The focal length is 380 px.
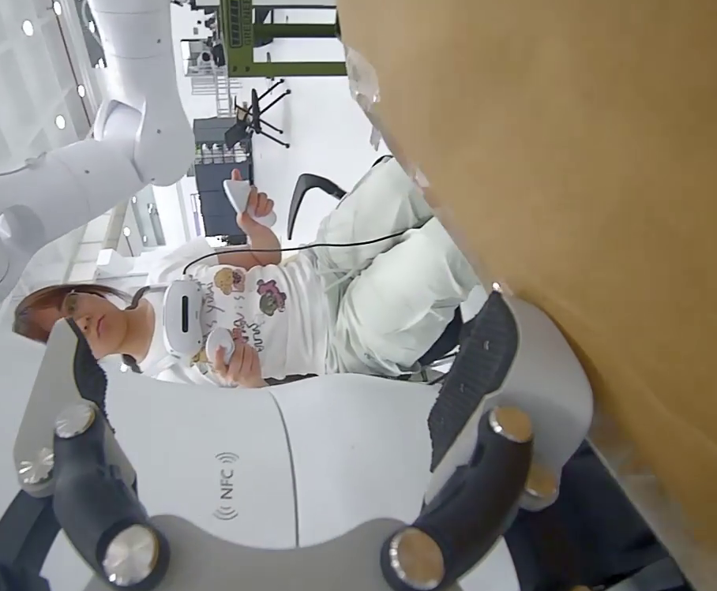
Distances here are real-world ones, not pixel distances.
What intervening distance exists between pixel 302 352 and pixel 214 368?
18.5cm

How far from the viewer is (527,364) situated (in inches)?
3.32

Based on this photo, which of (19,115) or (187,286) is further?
(19,115)

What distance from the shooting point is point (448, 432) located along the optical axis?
0.090 meters

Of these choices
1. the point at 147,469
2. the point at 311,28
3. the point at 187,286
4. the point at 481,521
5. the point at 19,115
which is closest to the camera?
the point at 481,521

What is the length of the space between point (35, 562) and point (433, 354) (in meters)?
0.687

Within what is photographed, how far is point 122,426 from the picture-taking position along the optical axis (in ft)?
0.666

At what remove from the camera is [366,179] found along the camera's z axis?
76.4 centimetres

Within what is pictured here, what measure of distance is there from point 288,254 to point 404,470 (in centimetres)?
69.5

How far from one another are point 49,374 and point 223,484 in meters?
0.143

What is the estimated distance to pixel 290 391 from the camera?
269 mm

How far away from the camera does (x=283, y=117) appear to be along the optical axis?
3.568 metres

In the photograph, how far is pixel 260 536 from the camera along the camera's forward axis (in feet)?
0.628

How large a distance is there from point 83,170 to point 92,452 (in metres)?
0.466

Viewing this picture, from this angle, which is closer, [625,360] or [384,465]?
[625,360]

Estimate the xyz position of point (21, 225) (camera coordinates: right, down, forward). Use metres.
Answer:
(-0.366, -0.078, 0.346)

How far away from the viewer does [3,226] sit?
0.332 meters

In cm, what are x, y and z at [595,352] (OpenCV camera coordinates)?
(5.1, 1.2, 8.9)

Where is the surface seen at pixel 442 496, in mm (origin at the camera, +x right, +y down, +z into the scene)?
(15, 36, 69)

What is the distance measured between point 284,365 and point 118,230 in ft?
17.619

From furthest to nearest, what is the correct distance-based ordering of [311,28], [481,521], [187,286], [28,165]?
[311,28] → [187,286] → [28,165] → [481,521]

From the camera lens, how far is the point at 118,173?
1.426 ft

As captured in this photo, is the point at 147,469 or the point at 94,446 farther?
the point at 147,469
